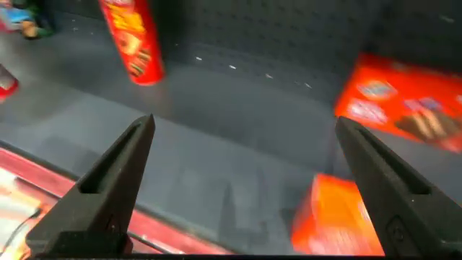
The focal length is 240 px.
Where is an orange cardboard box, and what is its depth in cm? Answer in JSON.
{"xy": [401, 97], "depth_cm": 34.1}
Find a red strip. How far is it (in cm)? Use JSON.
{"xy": [156, 232], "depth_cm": 30.8}
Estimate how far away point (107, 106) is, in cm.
41.7
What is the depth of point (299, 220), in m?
0.270
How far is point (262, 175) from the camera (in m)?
0.332
